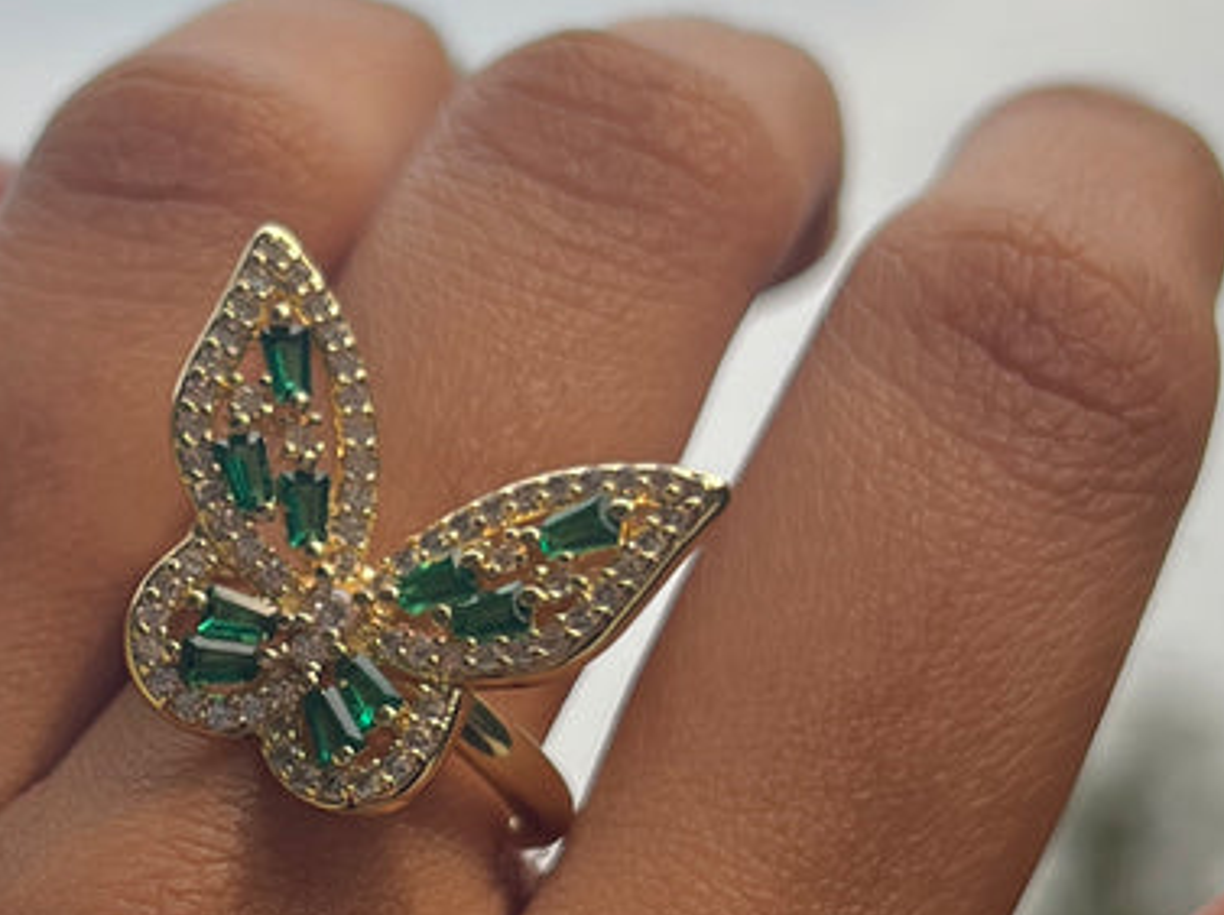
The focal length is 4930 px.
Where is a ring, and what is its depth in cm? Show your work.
Position in the image: (362, 611)
Edge pixels: (176, 423), (573, 803)
Size in the image = √((573 − 176)² + (803 − 423)²) = 550 px
Real size ≈ 2.8 cm
Distance = focal length × real size / size in the image = 4930 × 2.8 / 550 = 25.1 cm
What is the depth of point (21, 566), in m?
0.260
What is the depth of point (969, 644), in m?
0.247
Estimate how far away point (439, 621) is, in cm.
24.7
